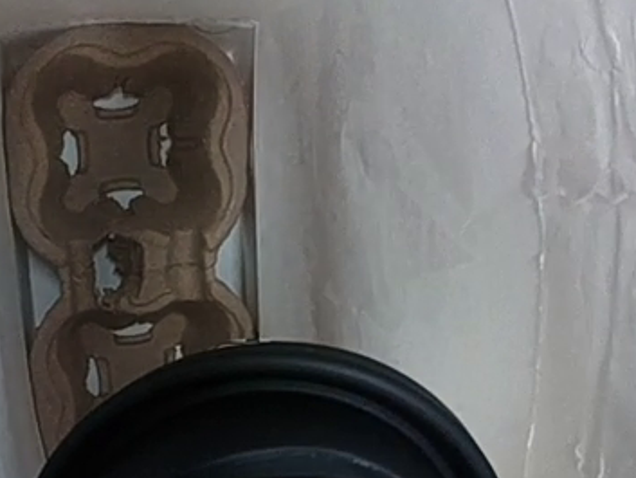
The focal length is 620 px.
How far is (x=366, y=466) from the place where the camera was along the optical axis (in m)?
0.08

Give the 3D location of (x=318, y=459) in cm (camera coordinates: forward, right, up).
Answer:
(7.6, 0.0, -2.8)

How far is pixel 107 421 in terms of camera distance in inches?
3.41

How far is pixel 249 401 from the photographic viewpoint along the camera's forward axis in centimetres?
8.7

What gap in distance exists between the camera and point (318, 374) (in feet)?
0.29

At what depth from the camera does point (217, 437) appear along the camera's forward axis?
0.08 m

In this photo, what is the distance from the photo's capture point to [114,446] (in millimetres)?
86

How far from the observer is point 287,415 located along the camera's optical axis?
0.08 m

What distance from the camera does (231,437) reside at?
0.258 ft

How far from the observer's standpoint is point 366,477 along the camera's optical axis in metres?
0.08
